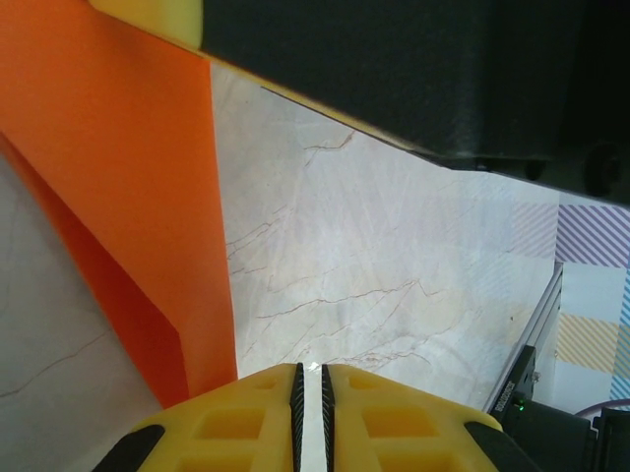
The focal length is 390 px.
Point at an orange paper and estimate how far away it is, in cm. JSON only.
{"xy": [105, 110], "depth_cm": 7.2}
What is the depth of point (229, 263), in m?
0.102
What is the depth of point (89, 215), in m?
0.072
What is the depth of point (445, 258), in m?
0.215
